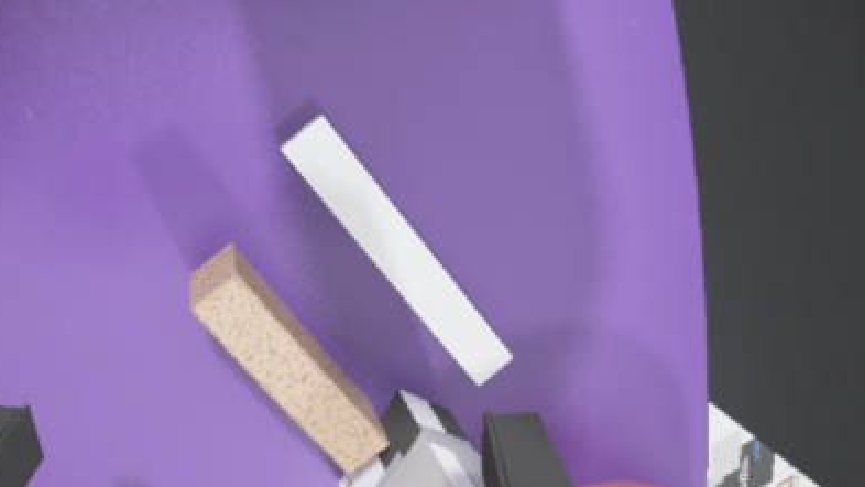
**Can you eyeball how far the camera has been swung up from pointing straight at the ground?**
25°.

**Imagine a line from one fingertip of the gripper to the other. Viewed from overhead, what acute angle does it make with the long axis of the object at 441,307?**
54°.

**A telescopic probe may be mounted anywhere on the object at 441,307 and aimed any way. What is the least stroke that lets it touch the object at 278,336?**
2.2 cm.

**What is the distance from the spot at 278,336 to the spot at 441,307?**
4.7 cm.

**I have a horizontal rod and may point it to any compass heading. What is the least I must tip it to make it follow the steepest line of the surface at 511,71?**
0°.

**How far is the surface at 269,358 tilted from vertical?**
90°.

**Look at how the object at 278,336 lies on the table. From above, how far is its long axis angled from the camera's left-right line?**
56°.

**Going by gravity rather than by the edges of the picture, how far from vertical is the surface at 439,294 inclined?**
90°.

